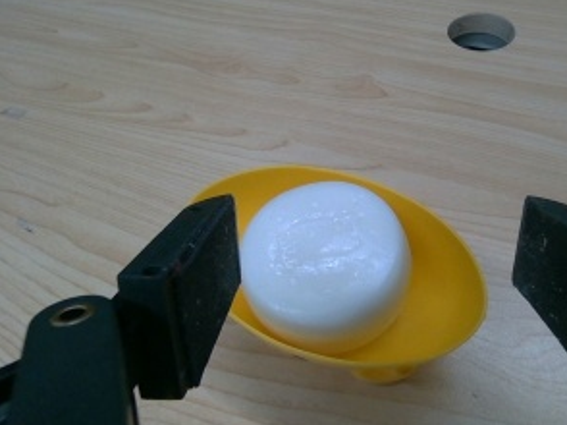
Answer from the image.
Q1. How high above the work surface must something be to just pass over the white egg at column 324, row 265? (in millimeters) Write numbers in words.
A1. Sixty-four millimetres

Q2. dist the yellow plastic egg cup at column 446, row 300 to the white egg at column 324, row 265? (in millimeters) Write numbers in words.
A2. Forty-eight millimetres

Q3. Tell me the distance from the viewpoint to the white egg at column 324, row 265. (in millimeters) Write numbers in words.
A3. One hundred fifty-one millimetres

